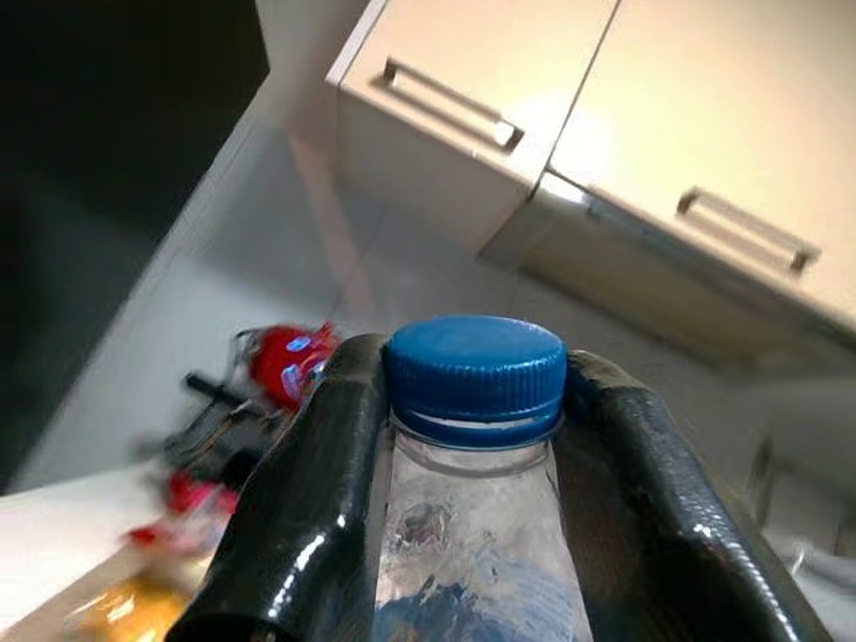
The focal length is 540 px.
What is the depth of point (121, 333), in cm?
89.2
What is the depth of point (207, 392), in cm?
77.6
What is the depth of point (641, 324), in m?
0.98
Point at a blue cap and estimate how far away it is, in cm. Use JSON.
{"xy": [476, 381], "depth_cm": 7.4}
